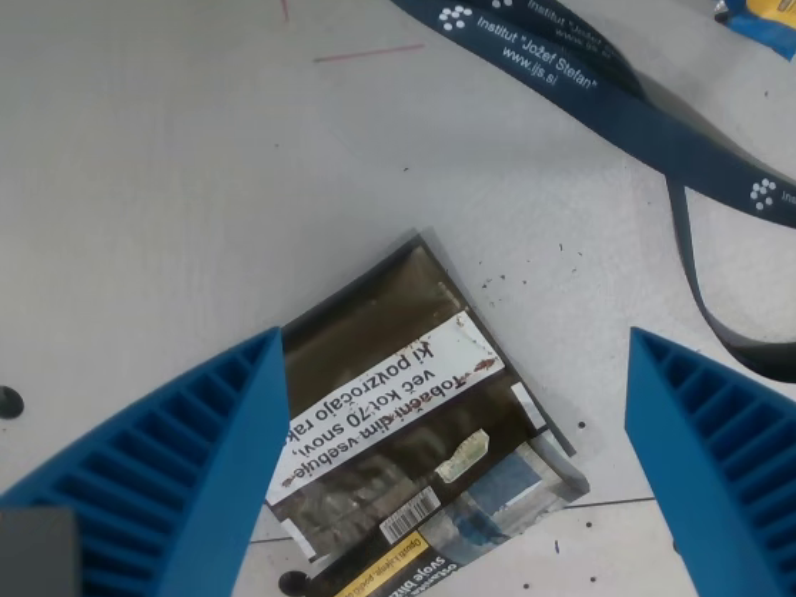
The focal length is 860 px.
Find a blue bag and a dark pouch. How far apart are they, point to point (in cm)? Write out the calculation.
Blue bag: pixel (773, 12), depth ≈ 31.9 cm
Dark pouch: pixel (414, 456), depth ≈ 41.7 cm
Gap in the image plane ≈ 22.4 cm
Depth gap = 41.7 - 31.9 = 9.8 cm
Distance = √(gap in the image plane² + depth gap²) = √(22.4² + 9.8²) = 24.4 cm
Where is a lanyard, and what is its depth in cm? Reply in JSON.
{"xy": [671, 143], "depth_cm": 35.0}
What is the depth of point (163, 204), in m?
0.376
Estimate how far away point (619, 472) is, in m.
0.440
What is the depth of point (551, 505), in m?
0.414
